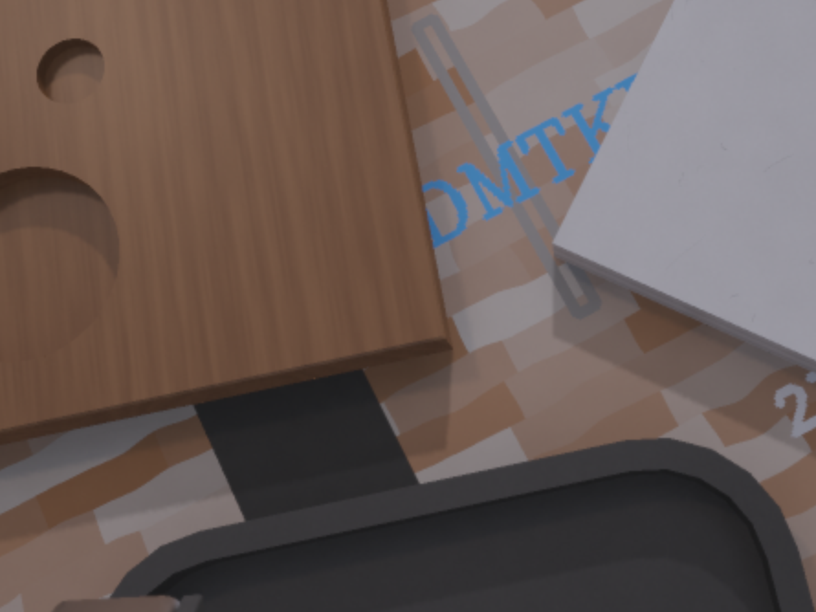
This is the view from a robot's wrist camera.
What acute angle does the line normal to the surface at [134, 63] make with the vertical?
Approx. 0°
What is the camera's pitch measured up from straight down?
Approx. 17°
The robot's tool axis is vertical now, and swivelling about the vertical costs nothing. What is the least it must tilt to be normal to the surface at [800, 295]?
Approx. 0°
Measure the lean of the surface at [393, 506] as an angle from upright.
Approx. 90°
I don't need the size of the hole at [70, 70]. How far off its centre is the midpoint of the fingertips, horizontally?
Approx. 16 cm
